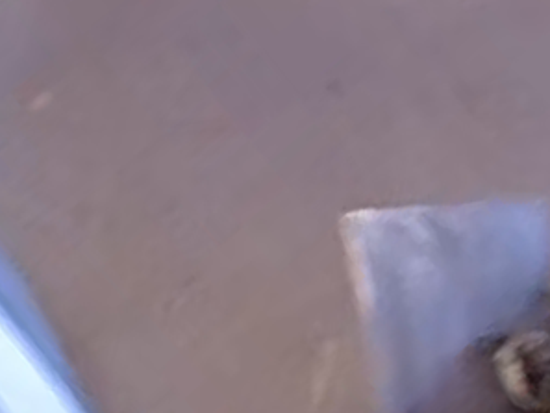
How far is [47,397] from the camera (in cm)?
92.0

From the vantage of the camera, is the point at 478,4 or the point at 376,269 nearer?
the point at 376,269

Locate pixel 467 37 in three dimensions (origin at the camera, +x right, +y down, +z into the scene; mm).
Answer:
(355, -312, 2150)

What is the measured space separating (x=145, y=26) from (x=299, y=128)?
320mm

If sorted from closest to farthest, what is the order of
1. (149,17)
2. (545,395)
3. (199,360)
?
(545,395) < (199,360) < (149,17)

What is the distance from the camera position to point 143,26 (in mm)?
2059

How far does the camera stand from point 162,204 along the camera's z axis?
6.551ft

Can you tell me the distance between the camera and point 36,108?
1.97 metres

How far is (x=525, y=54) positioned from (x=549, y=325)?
5.920ft

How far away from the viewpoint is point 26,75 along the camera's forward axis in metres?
1.97

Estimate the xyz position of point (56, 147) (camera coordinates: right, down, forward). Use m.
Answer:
(-0.359, -0.097, 1.970)

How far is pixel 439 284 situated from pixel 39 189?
1632 millimetres

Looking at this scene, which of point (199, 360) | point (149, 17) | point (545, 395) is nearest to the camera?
point (545, 395)

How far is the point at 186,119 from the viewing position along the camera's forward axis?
2046mm

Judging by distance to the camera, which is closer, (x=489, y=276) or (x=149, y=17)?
(x=489, y=276)

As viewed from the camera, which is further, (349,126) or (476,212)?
(349,126)

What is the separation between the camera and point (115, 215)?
6.038 feet

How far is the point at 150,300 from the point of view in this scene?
6.022ft

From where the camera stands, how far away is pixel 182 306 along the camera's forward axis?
1.84m

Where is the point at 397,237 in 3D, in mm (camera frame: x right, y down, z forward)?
(39, 10, 376)

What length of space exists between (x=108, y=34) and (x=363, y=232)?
170.4 centimetres

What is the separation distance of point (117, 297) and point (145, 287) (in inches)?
1.79

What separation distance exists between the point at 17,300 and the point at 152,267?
0.85m
